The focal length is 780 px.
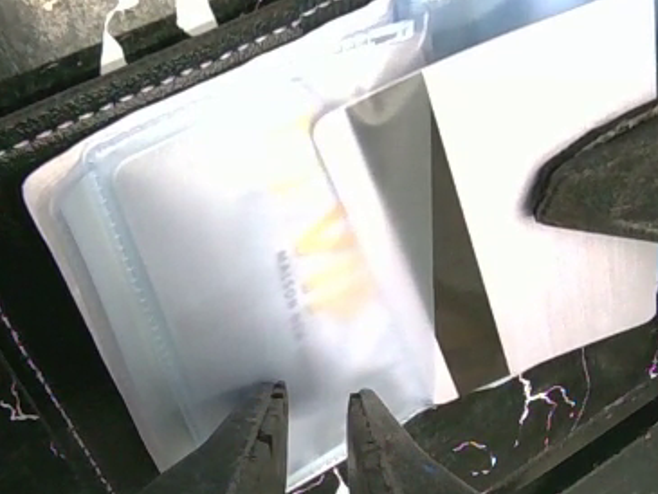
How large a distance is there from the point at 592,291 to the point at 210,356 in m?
0.082

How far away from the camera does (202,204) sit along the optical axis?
0.118 meters

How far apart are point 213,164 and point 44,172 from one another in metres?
0.024

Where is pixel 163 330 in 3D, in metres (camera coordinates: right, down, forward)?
(-0.027, 0.014, 0.125)

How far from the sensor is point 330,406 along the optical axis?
154 millimetres

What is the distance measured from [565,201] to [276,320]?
0.054 meters

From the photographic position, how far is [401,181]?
0.438ft

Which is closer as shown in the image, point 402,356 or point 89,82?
point 89,82

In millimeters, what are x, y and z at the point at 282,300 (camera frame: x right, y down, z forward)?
(-8, 9, 134)

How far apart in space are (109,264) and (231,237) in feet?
0.063

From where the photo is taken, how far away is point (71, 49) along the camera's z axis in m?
0.105

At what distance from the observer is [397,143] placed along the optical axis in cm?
12.9

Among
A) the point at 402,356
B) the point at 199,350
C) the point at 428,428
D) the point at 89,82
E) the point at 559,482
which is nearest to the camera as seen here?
the point at 89,82

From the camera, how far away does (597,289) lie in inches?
6.42

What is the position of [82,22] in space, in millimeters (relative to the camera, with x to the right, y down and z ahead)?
(-32, -29, 105)

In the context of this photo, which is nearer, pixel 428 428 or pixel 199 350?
pixel 199 350

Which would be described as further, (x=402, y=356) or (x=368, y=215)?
(x=402, y=356)

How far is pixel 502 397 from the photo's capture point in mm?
203

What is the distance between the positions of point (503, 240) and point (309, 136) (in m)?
0.048

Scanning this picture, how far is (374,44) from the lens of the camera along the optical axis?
0.121 m

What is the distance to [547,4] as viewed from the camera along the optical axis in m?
0.135

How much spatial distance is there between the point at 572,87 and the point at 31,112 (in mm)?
86

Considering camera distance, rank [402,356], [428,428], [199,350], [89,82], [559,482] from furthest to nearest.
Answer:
[559,482], [428,428], [402,356], [199,350], [89,82]
